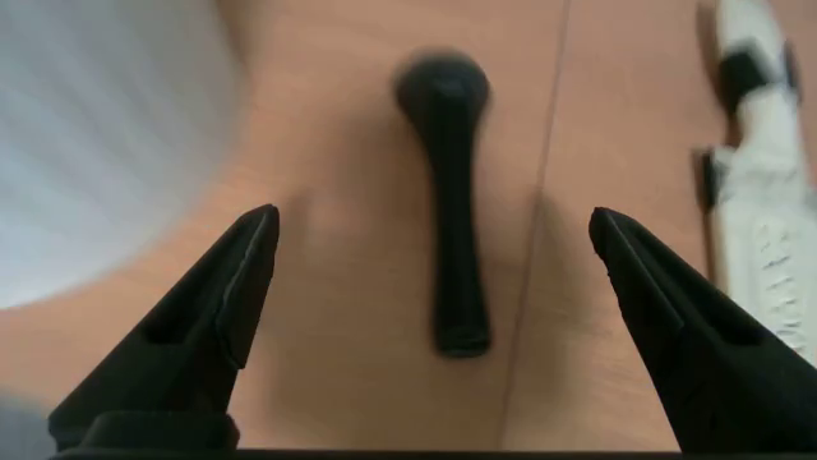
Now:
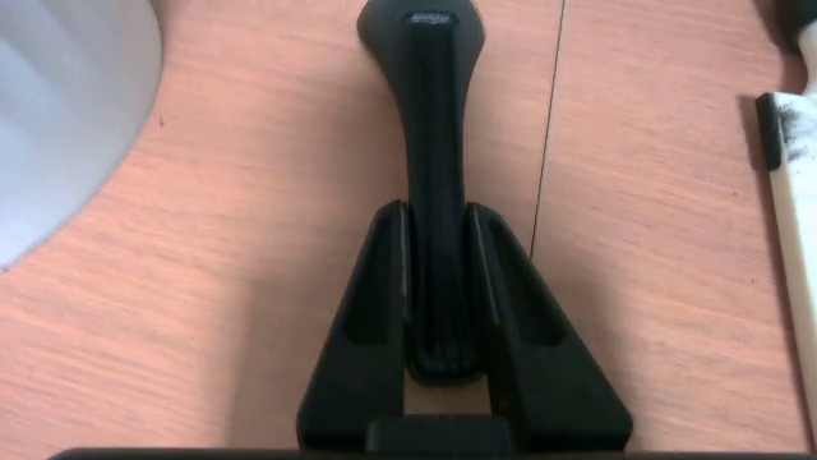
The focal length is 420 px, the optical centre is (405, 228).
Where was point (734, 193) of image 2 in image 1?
[683, 224]
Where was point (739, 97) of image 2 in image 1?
[691, 150]
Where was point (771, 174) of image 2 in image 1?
[710, 214]
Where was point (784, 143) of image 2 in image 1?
[720, 189]
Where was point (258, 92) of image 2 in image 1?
[315, 128]
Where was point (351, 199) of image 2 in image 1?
[390, 217]
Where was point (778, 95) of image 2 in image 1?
[717, 152]
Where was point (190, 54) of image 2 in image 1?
[261, 94]
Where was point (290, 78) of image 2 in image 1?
[340, 117]
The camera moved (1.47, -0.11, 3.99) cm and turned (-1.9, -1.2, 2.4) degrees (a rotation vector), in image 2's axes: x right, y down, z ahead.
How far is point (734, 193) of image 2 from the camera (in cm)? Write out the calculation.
In image 1: (683, 224)
Lens distortion: small
With the camera's turn undone = (683, 224) rotated by (1.9, 1.2, -2.4) degrees = (695, 198)
Disparity in x = 695 − 734 = -39 px
Pixels from centre = 695 − 405 = 290 px
Depth = (focal length × move right − pixels from centre × move ahead) / disparity = (420 × 1.47 − 290 × 3.99) / (-39) = (617.4 − 1157.1) / (-39) = -539.7 / (-39) = 13.8 cm
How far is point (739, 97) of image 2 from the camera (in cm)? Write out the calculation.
In image 1: (691, 150)
Lens distortion: small
With the camera's turn undone = (691, 150) rotated by (1.9, 1.2, -2.4) degrees = (702, 122)
Disparity in x = 702 − 739 = -37 px
Pixels from centre = 702 − 405 = 297 px
Depth = (focal length × move right − pixels from centre × move ahead) / disparity = (420 × 1.47 − 297 × 3.99) / (-37) = (617.4 − 1185.03) / (-37) = -567.63 / (-37) = 15.3 cm
